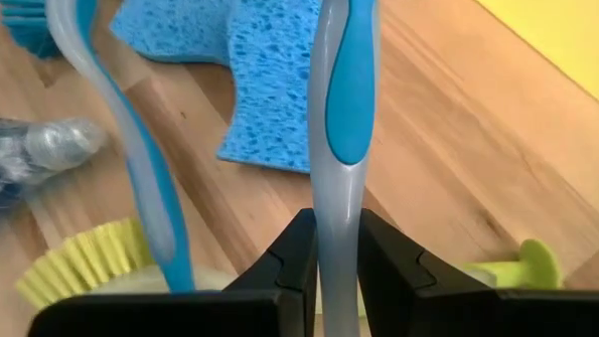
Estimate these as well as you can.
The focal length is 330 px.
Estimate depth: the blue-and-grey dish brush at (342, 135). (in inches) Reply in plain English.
The blue-and-grey dish brush at (342, 135) sits 3.5 inches from the camera.
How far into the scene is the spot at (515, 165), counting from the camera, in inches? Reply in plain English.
Looking through the camera, the spot at (515, 165) is about 7.1 inches away.
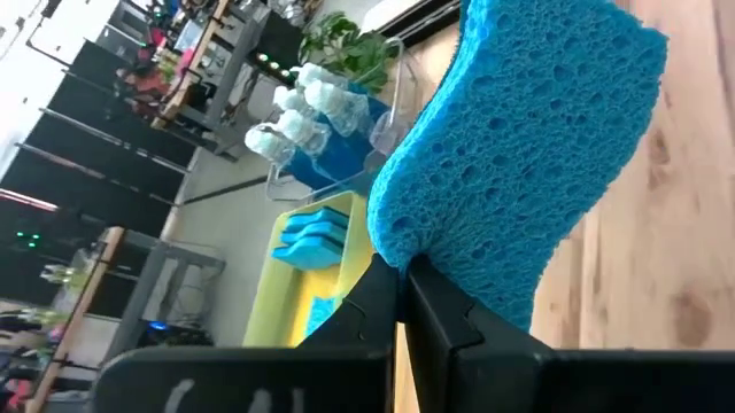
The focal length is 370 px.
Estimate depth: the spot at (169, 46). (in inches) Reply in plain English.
The spot at (169, 46) sits 128.0 inches from the camera.
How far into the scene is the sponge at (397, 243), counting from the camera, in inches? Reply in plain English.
Looking through the camera, the sponge at (397, 243) is about 3.8 inches away.
